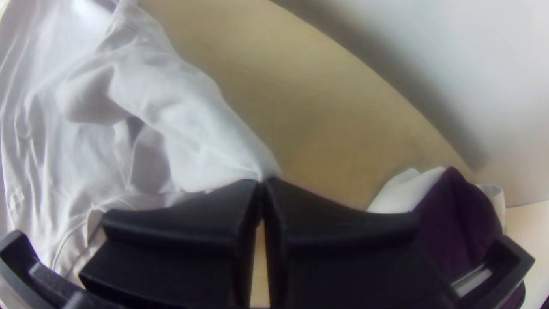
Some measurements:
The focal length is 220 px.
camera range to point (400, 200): 16.2 cm
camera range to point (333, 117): 19.1 cm
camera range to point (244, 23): 19.7 cm
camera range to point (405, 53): 34.3 cm
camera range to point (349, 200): 17.9 cm
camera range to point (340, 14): 36.4 cm
